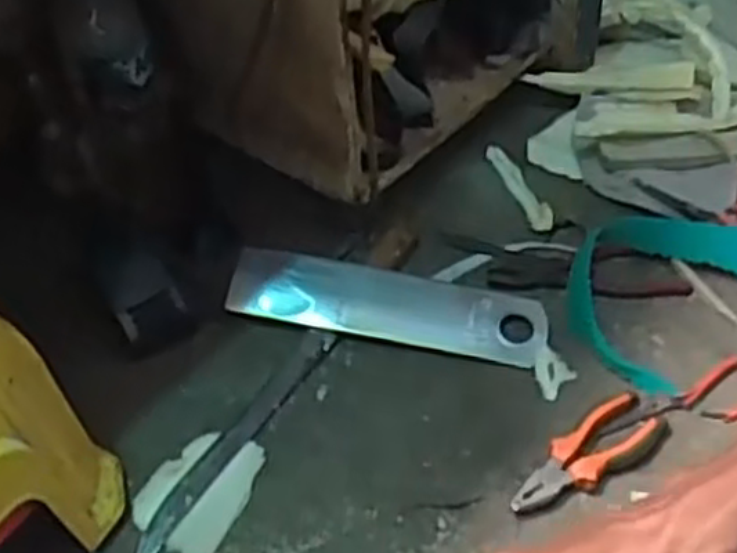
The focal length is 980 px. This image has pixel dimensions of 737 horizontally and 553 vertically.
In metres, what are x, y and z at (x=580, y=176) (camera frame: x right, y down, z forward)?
(0.233, -0.112, 1.094)

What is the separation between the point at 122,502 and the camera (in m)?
0.83

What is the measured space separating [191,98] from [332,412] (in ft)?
1.15

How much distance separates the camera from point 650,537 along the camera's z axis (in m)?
0.38

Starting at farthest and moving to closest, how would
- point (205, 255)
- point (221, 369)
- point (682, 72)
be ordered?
point (682, 72) → point (205, 255) → point (221, 369)

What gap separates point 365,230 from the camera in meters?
1.03

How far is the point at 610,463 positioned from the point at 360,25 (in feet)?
1.55

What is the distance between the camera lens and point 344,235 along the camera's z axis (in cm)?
103.1

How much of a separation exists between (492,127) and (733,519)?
2.590ft

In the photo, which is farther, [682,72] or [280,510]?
[682,72]

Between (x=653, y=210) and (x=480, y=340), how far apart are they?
0.26m

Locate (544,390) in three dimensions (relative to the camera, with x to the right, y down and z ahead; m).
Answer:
(0.159, 0.103, 0.911)

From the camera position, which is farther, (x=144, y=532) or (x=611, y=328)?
(x=611, y=328)

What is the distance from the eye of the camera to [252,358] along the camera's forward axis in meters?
0.93

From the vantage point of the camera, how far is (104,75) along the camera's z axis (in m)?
0.90

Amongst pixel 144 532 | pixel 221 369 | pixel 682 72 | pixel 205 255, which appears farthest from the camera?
pixel 682 72

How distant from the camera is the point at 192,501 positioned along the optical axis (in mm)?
833

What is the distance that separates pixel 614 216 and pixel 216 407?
0.45 m

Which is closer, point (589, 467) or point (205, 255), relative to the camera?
point (589, 467)

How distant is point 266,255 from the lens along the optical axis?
3.204 ft

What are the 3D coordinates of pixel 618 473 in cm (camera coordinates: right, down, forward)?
(21.0, 16.5, 84.8)

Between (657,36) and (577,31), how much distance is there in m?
0.16

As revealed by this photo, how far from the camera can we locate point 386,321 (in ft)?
3.07
